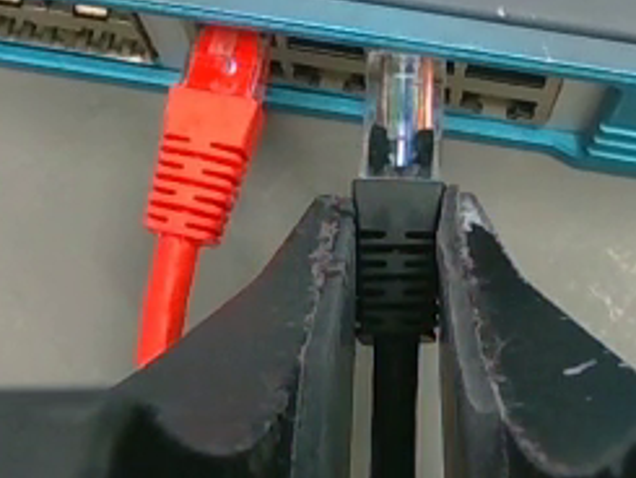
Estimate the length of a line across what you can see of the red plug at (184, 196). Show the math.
True span ≈ 1.1 cm
Opposite edges: (152, 190), (231, 205)
Apparent span = sqrt((231 - 152)^2 + (205 - 190)^2) = 80 px
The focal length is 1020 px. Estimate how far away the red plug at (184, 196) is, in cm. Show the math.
Distance from the camera = focal length * true span / apparent span = 1020 * 1.1 / 80 = 14.0 cm
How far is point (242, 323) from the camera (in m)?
0.10
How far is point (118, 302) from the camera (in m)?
0.17
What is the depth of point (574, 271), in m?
0.17
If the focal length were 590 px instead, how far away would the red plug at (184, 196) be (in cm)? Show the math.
Distance from the camera = focal length * true span / apparent span = 590 * 1.1 / 80 = 8.1 cm
